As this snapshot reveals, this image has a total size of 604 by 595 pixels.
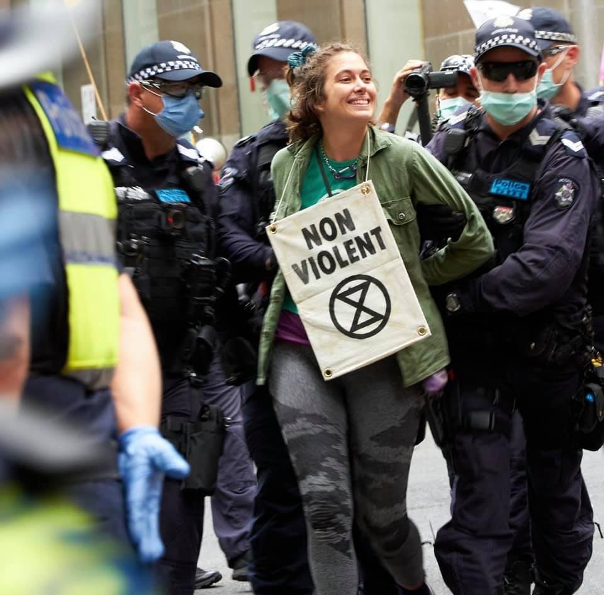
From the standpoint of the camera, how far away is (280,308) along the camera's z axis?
8446 millimetres

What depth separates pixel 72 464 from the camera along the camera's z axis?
12.8 feet

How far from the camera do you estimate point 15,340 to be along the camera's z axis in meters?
3.87

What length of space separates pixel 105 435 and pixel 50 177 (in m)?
0.47

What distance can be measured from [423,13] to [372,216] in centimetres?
2711

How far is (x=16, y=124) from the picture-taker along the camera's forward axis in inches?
160

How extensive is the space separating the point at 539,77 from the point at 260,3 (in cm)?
2776

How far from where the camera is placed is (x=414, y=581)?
8.70 m

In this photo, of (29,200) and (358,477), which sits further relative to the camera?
(358,477)

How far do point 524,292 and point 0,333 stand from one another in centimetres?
481

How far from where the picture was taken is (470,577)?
8.40 m

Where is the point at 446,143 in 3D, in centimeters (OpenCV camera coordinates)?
(52, -56, 911)

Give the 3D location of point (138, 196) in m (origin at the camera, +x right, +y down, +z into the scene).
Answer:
(-0.55, -0.34, 8.42)

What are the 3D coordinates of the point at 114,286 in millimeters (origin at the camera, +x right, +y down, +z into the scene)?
(-327, -19, 4406)

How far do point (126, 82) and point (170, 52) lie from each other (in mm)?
458

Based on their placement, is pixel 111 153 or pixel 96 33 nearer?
pixel 96 33

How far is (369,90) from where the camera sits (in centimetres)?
846

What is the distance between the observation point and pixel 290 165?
8.62m

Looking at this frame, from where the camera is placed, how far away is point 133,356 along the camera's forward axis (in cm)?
468

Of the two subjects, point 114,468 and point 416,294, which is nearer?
point 114,468

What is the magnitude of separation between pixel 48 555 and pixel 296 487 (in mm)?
5532
